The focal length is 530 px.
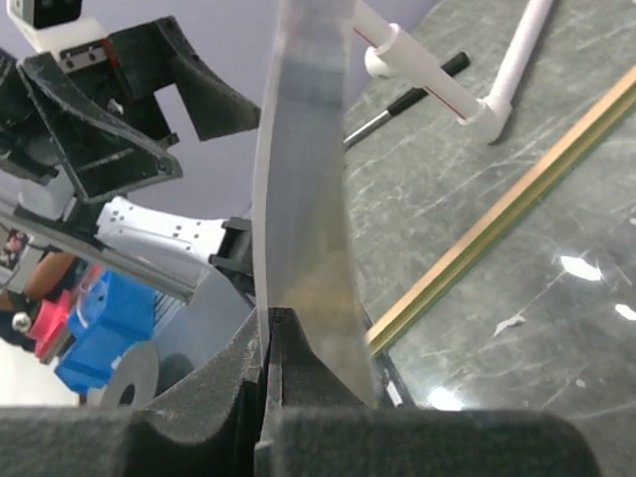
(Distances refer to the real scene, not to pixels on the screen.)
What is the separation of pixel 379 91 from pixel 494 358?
490mm

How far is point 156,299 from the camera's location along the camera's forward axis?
3.651 feet

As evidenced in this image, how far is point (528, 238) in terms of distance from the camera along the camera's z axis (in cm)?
51.7

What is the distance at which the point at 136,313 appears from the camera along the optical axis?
1.06 metres

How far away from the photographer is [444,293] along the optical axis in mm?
558

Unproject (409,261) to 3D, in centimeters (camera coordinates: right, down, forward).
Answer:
(10.5, 2.7, 62.0)

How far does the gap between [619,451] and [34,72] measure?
47.3cm

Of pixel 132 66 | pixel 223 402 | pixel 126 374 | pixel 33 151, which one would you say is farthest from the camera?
pixel 126 374

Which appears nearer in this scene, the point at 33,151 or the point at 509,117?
the point at 33,151

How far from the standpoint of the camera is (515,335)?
1.578ft

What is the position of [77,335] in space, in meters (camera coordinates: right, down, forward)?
(-0.520, 0.209, 1.120)

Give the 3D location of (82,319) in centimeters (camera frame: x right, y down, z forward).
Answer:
(-48.2, 16.6, 106.3)

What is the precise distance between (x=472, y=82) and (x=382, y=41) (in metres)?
0.23

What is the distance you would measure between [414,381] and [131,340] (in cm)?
69.2

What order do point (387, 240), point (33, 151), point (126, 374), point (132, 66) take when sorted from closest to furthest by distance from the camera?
point (132, 66) < point (33, 151) < point (387, 240) < point (126, 374)

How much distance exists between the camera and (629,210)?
0.46 meters

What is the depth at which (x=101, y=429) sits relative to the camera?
32 mm

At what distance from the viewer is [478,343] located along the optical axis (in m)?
0.50

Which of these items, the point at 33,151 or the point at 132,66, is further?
the point at 33,151

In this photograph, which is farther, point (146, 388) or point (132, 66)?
point (146, 388)

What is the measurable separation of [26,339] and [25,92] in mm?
1347

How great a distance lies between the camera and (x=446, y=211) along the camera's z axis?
0.61m

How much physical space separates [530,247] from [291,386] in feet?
1.55
